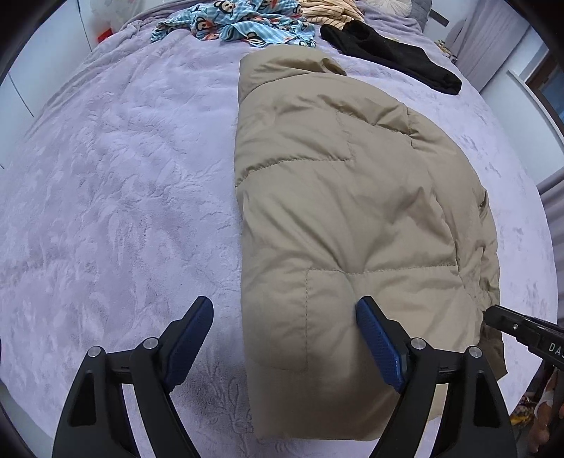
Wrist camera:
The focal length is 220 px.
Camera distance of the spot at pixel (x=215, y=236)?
about 20.0 centimetres
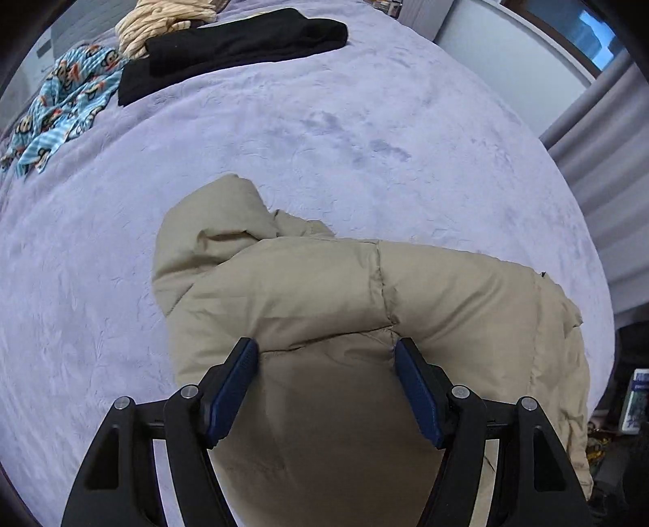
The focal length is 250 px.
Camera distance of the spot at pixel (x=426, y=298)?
about 11.7 centimetres
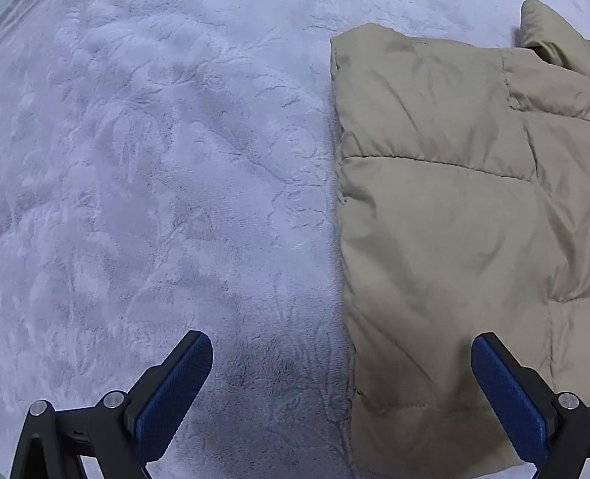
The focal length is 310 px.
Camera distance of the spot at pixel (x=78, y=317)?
about 17.6 centimetres
